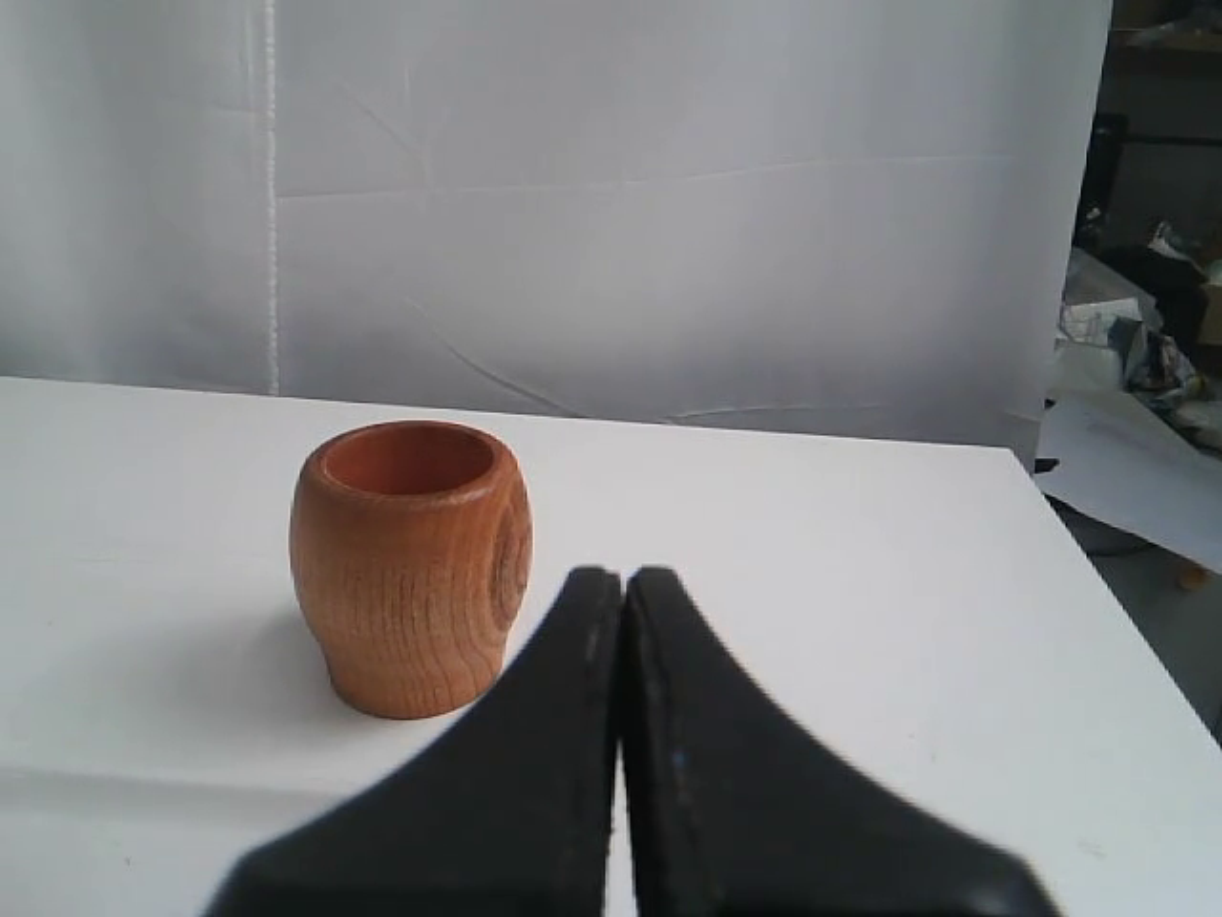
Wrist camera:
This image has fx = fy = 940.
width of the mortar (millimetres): 105
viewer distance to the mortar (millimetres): 383
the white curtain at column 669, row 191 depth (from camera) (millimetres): 776
